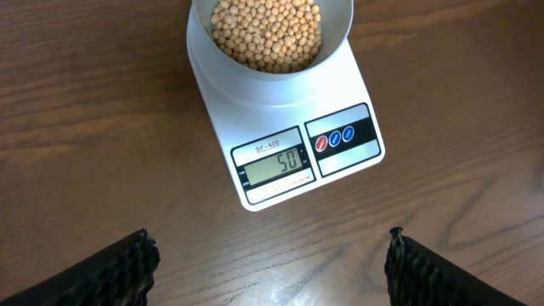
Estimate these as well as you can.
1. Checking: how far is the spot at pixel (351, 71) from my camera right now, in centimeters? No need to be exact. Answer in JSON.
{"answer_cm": 27}
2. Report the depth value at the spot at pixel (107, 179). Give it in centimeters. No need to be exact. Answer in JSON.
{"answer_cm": 25}
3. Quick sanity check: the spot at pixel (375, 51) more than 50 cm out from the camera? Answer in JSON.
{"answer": false}
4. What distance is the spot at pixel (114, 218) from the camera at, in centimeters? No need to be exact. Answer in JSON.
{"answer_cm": 25}
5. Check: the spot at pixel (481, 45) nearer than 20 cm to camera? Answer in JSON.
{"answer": false}
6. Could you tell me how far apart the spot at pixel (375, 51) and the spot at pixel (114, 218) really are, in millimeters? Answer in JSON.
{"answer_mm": 311}
